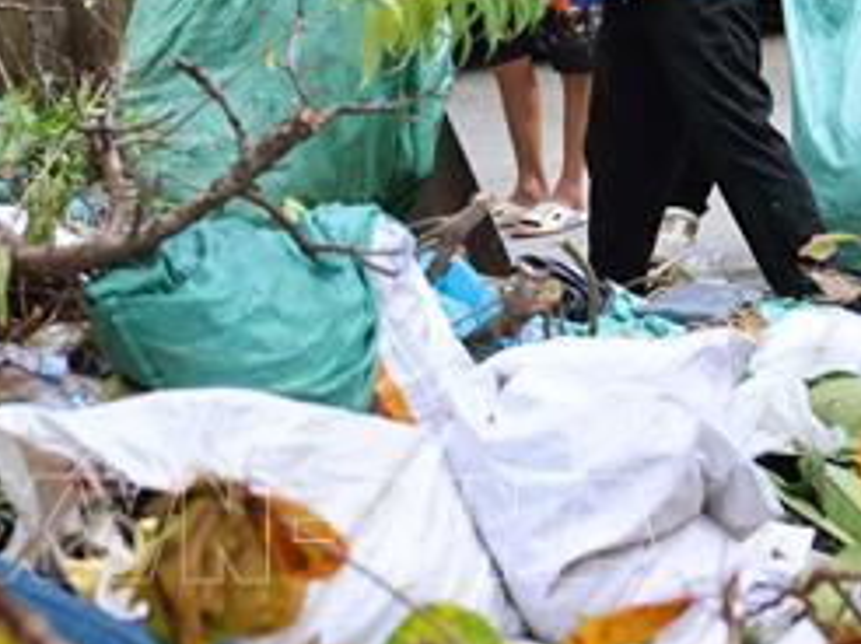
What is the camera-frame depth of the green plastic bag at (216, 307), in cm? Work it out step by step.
Opposite edges: (87, 307), (377, 309)
Physical span across the view ≈ 35.6 cm
Span in pixels = √((377 − 87)² + (309 − 307)²) = 290 px
Focal length ≈ 3210 px
Depth = focal length × physical span ÷ span in pixels = 3210 × 35.6 ÷ 290 = 394.1 cm
